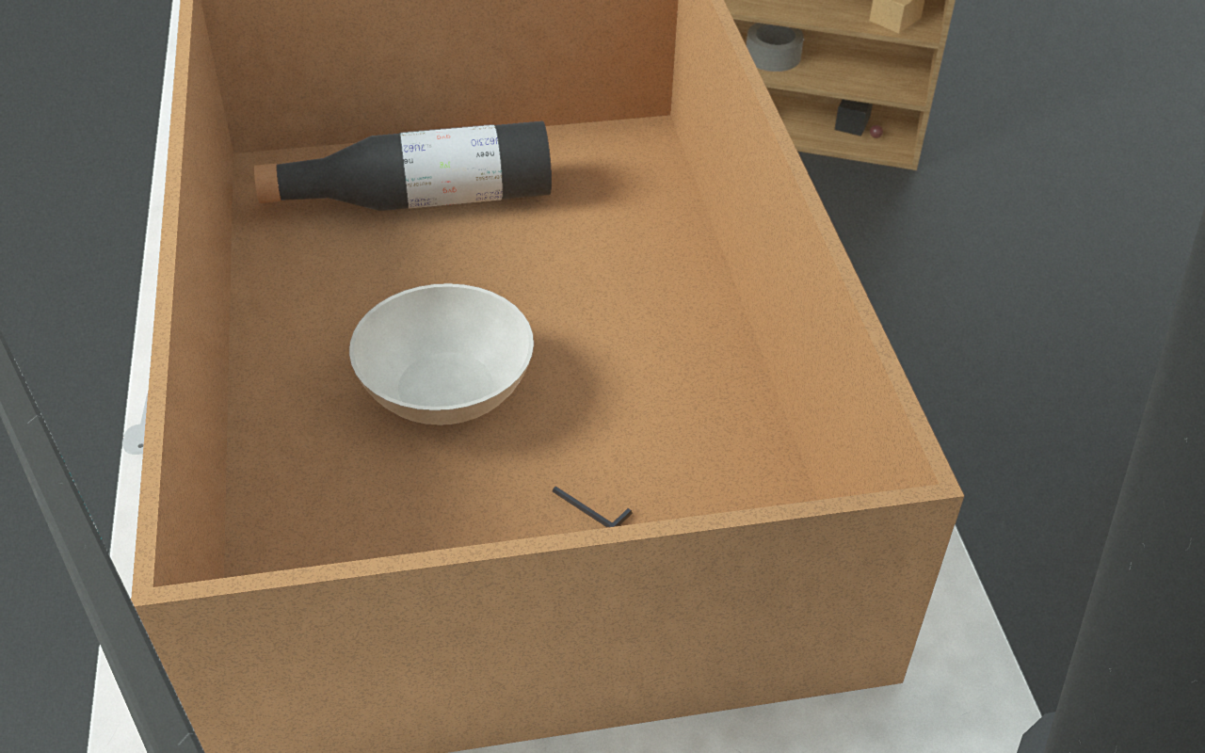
[request] what's the real distance the point at x=202, y=728 to the hex key at x=590, y=511
[reply] 28.0 centimeters.
[request] What's the camera's distance to the bowl at x=441, y=352?
[reply] 95.9 centimeters.
[request] How far does the bottle at x=420, y=168 sit from the bowl at x=441, y=352?
[reply] 17.0 centimeters.
[request] Which one is farther, camera-wise: the hex key at x=590, y=511 or the point at x=255, y=46?
[reply] The point at x=255, y=46.
[request] Depth order question: does the point at x=202, y=728 come after the bottle at x=420, y=168 going away from the camera?
[reply] No.
[request] Is the point at x=262, y=405 or the point at x=864, y=554 the nearer one?
[reply] The point at x=864, y=554.
